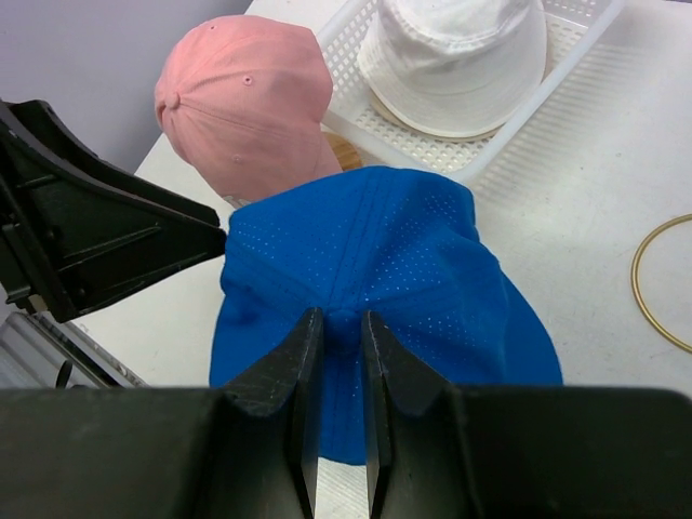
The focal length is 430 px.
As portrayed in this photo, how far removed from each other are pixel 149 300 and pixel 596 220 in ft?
1.80

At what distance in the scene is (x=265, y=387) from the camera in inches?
3.11

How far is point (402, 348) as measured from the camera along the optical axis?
4.03 inches

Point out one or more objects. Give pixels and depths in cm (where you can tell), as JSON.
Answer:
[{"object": "pink cap", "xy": [243, 103], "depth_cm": 34.1}, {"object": "white mesh basket", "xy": [515, 127]}, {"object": "white floppy hat", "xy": [454, 49], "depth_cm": 40.6}, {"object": "royal blue cap", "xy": [368, 249], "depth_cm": 16.2}]

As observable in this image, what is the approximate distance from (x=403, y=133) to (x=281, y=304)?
422 mm

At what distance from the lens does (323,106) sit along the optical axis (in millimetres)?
395

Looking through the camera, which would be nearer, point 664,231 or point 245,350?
point 245,350

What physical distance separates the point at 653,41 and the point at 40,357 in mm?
883

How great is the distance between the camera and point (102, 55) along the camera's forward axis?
1.997ft

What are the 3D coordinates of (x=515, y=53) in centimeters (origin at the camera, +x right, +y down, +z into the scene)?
(18.3, -21.9, 45.1)

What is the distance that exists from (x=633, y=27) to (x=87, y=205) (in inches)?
23.70

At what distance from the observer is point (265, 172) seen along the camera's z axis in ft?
1.24

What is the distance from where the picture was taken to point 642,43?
19.10 inches

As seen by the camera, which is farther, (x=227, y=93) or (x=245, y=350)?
(x=227, y=93)

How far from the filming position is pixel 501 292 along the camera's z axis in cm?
18.2

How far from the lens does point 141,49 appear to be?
0.65m

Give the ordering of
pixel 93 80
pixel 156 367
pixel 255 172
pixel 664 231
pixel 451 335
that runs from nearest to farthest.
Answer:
pixel 451 335 → pixel 255 172 → pixel 664 231 → pixel 156 367 → pixel 93 80

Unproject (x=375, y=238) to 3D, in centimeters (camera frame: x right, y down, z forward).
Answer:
(1.2, -0.8, 16.5)
